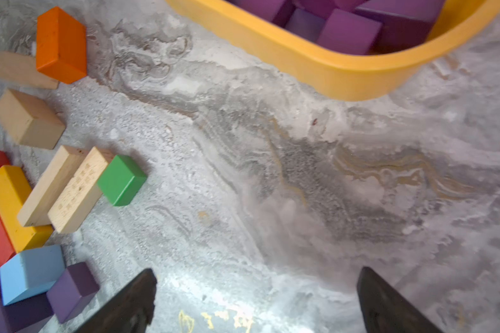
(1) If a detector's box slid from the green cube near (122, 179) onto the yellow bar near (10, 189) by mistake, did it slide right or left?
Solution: Left.
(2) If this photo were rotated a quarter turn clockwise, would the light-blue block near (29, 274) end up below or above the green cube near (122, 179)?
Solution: Above.
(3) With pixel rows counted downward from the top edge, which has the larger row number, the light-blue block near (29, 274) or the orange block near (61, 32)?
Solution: The light-blue block.
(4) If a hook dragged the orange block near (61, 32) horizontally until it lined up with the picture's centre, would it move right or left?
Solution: Right.
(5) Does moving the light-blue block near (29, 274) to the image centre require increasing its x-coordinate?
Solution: Yes.
